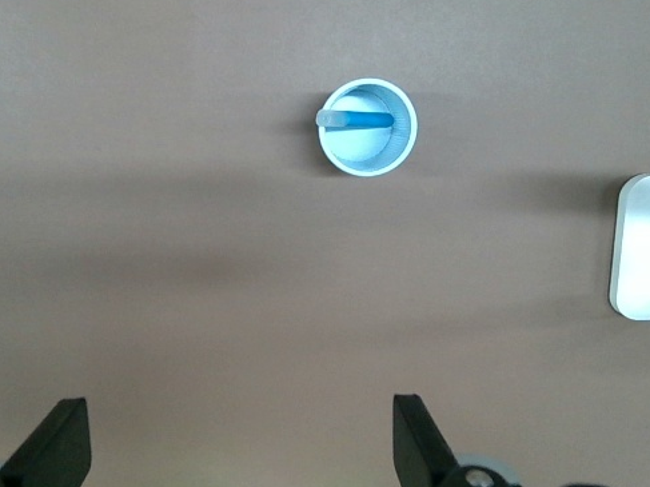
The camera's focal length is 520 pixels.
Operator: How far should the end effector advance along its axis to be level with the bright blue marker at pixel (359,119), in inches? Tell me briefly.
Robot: That'd be 15.2 in.
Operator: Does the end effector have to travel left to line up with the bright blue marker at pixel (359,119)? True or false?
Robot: false
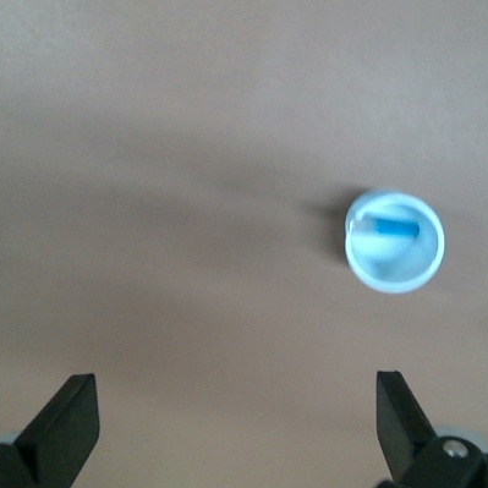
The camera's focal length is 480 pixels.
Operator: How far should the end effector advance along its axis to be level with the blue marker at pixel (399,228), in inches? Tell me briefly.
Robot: That'd be 13.7 in.
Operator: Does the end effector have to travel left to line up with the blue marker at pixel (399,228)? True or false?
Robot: false
